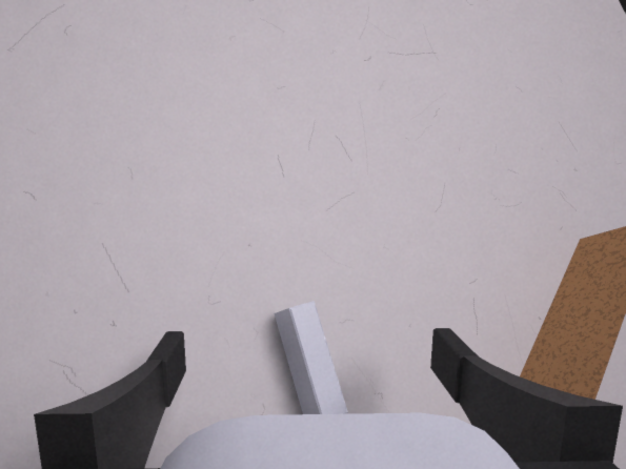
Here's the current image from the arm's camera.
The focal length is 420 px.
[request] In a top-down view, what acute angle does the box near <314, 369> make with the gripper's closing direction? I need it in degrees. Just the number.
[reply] 73
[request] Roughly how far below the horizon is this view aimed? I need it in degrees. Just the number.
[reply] 64
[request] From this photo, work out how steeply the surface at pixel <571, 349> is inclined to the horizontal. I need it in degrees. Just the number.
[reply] 90
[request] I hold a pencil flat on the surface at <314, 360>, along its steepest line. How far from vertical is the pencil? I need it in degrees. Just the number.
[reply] 90
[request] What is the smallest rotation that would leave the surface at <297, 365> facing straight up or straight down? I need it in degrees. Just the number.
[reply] 90
